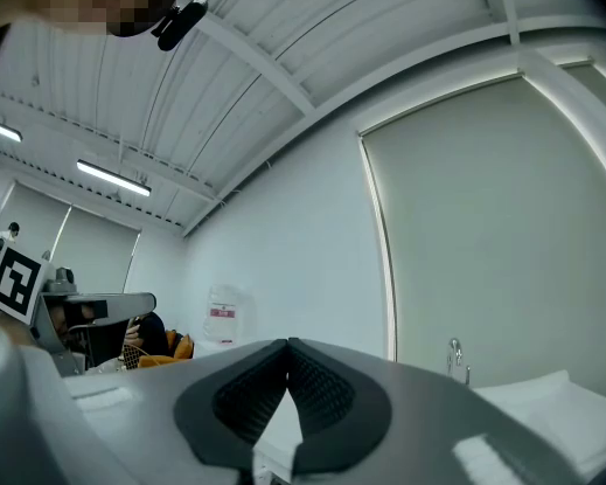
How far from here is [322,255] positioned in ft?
3.430

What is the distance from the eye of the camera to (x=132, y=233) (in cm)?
282.0

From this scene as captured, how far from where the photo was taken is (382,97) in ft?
3.747

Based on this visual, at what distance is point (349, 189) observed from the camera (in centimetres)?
108.2

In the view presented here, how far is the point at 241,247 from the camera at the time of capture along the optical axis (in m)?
1.745

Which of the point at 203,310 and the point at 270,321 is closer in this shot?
the point at 270,321

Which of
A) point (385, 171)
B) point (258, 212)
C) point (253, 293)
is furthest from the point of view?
point (258, 212)

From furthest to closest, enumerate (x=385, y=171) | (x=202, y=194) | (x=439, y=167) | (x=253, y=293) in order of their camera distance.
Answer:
(x=202, y=194)
(x=253, y=293)
(x=385, y=171)
(x=439, y=167)

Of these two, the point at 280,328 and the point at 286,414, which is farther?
the point at 280,328

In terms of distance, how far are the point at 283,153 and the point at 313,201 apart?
3.114ft

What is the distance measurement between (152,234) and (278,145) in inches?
134.52

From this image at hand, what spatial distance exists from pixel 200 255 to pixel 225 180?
1292 mm

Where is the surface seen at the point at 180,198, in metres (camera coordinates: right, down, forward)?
(-2.118, -0.799, 2.633)

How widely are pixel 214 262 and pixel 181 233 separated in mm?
2236

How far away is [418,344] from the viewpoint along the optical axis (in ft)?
2.254

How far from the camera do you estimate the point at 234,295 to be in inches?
52.98

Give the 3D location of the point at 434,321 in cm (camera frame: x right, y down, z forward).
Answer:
(62.1, 36.0, 68.1)

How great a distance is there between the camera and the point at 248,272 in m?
1.498

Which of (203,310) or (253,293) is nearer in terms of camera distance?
(253,293)

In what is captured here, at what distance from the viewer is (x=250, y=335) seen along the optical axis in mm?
1204

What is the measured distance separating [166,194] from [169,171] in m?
0.763

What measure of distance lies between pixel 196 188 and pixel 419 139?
104.31 inches

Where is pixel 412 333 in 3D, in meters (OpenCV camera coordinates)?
(0.536, 0.430, 0.723)
